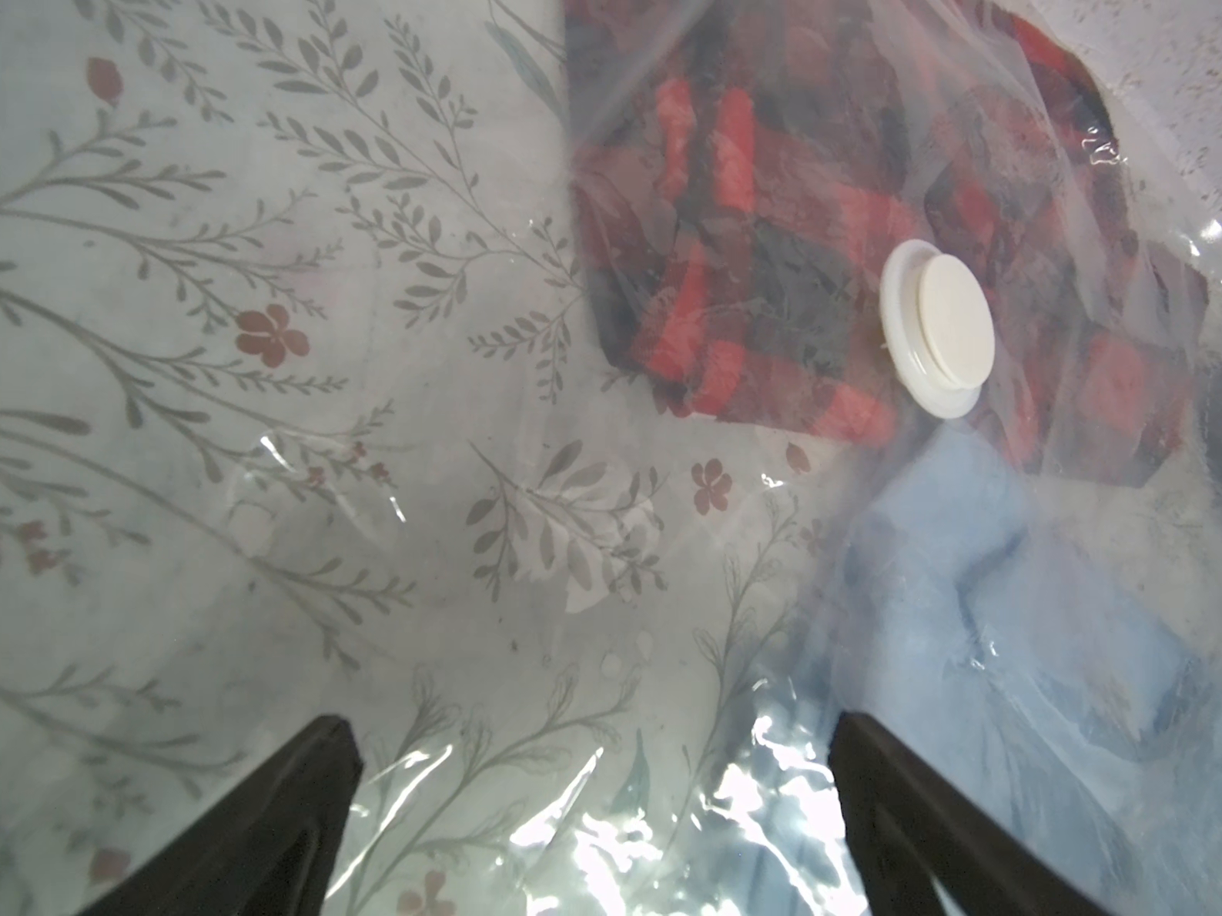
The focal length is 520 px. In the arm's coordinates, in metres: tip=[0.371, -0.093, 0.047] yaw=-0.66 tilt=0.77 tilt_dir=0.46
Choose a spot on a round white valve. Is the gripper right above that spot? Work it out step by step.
Round white valve: pixel (932, 298)
Spot straight below the gripper: (548, 696)
Offset right in the picture ≈ 0.121 m
Offset up in the picture ≈ 0.109 m
Picture right, in the arm's axes = (cos(yaw), sin(yaw)) = (cos(-0.66), sin(-0.66)) = (0.790, -0.613)
Picture up, in the arm's axes = (-sin(yaw), cos(yaw)) = (0.613, 0.790)
Move = offset right × picture right + offset up × picture up = 0.121 × (0.790, -0.613) + 0.109 × (0.613, 0.790) = (0.162, 0.012) m
Goal = tip + move = (0.371, -0.093) + (0.162, 0.012) = (0.533, -0.081) m
Length of the move = √(0.162² + 0.012²) = 0.162 m
Lined up (within 0.02 m)? 0.162 ≥ 0.02, so no
